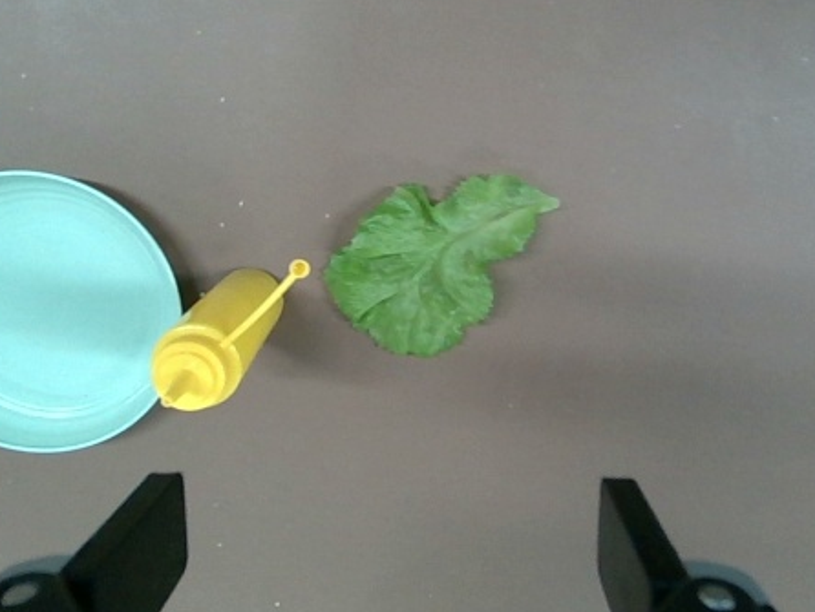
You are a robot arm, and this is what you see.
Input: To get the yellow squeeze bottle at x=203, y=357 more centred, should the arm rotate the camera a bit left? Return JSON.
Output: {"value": "yes"}
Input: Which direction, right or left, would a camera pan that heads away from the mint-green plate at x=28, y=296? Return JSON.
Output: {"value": "right"}
